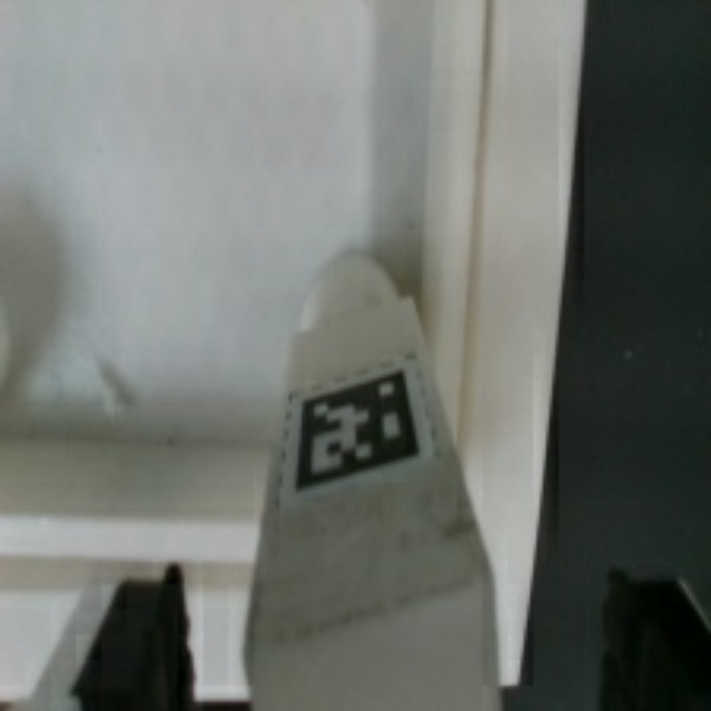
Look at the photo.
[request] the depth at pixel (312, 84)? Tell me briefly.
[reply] 13.8 cm, roughly.
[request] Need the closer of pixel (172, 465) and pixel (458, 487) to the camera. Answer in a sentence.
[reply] That would be pixel (458, 487).
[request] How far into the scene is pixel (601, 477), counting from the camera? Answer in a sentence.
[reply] It's roughly 16.7 cm from the lens.
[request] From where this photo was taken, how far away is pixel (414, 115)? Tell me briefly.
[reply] 14.1 cm from the camera.
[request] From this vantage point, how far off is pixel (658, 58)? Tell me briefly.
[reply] Depth: 14.3 cm.
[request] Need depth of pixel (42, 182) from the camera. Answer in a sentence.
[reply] It's 13.9 cm away.
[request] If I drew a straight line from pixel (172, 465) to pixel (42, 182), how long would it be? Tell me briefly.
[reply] About 5.7 cm.
